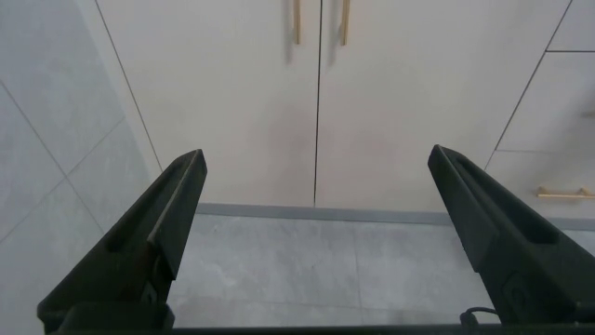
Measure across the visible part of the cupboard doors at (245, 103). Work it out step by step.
Actual size ≈ 39.2 cm
Edge pixels: (138, 103), (316, 103)
Size in pixels = 316 - 138 = 178 px
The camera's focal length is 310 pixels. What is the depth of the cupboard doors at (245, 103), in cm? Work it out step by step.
Distance from the camera = focal length · actual size / size in pixels = 310 · 39.2 / 178 = 68.3 cm
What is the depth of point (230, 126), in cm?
70.4
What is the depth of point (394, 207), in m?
0.882
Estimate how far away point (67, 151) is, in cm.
52.8
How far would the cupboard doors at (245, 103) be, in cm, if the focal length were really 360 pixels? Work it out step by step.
Distance from the camera = focal length · actual size / size in pixels = 360 · 39.2 / 178 = 79.3 cm
